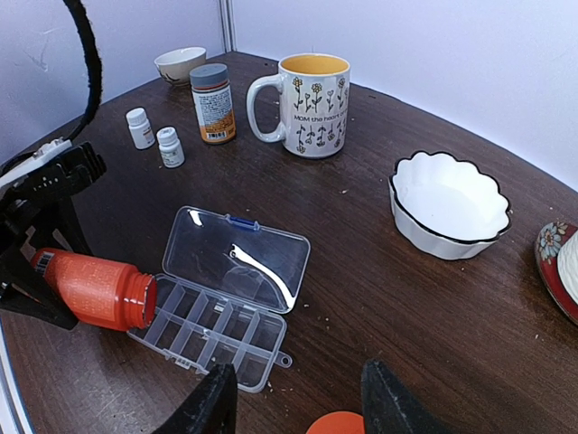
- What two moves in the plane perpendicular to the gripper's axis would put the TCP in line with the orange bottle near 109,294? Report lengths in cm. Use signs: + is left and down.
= 12.9, 3.6
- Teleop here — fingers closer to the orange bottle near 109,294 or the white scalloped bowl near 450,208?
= orange bottle
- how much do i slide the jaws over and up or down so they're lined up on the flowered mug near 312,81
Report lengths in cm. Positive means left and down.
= -1.8, -9.4
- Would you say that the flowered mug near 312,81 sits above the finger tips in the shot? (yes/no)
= yes
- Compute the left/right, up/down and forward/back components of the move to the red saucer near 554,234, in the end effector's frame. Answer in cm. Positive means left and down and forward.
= -32.0, 4.8, 18.7
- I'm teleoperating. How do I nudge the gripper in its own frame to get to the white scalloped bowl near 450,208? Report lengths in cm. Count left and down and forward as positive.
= -17.7, 3.5, 23.5
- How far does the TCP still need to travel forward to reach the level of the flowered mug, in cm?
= 28.4
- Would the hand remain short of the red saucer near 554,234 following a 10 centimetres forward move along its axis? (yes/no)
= yes
